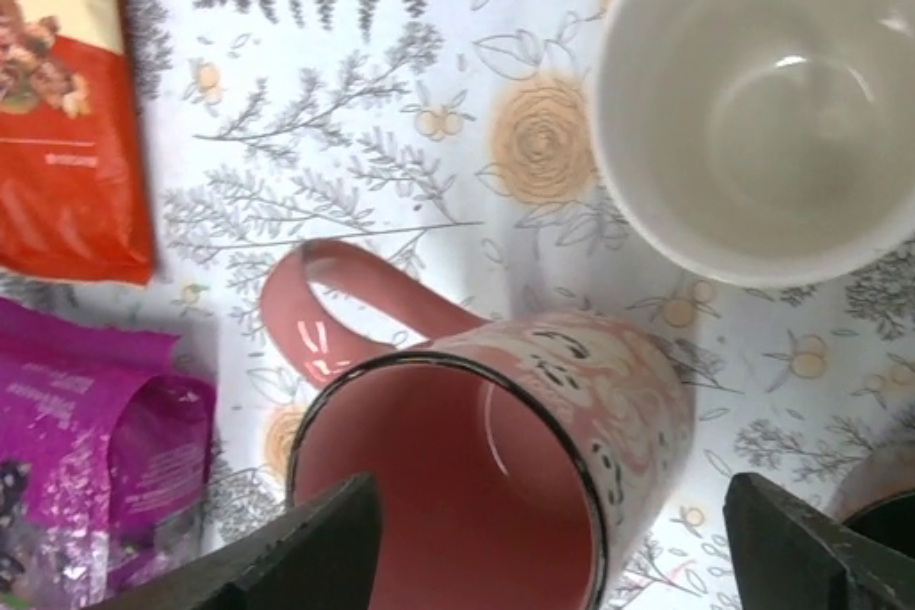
Operator: Moving the pink mug near <507, 491> horizontally to reach the white mug near <794, 107>: right or left?
Robot: right
Operator: Looking at the frame, which way is the pink mug near <507, 491> from the white mug near <794, 107>, up or down?
Robot: down
